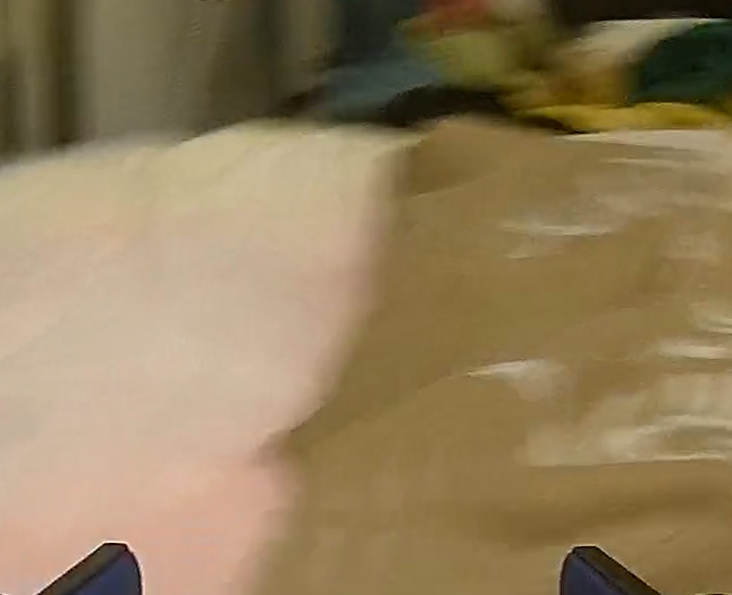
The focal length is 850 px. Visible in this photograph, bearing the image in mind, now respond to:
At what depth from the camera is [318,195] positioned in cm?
48.9

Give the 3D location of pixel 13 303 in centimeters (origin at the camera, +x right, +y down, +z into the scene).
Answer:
(-17.4, 0.1, 39.5)

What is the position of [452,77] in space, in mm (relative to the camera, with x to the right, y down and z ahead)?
(136, -348, 1307)

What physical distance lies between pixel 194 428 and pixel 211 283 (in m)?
0.107

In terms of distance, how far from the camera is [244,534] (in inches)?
10.95

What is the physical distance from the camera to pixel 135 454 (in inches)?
12.21

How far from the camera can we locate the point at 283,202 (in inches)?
18.96

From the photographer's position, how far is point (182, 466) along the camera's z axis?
12.06 inches

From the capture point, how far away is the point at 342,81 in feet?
4.352

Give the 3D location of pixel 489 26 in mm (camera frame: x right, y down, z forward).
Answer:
(199, -436, 1305)

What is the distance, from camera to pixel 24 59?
3.819 feet

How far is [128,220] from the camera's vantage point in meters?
0.466

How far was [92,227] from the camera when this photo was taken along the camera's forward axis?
458 millimetres
